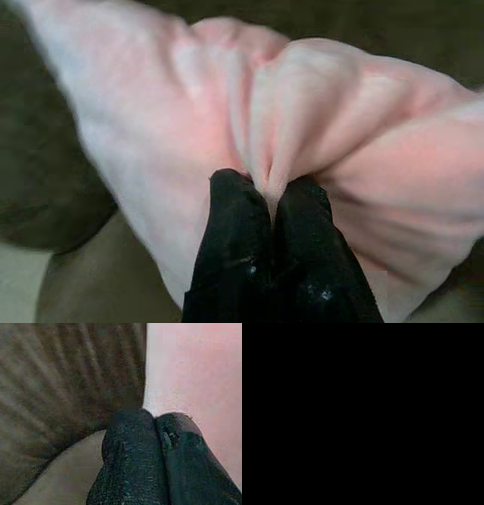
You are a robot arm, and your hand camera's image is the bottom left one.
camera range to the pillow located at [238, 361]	34.0 cm
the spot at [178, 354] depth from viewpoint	36.9 cm
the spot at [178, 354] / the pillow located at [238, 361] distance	6.5 cm
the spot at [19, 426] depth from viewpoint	60.8 cm
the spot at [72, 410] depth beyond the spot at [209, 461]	58.3 cm
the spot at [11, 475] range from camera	61.1 cm
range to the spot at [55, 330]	59.0 cm
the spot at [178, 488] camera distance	6.2 cm
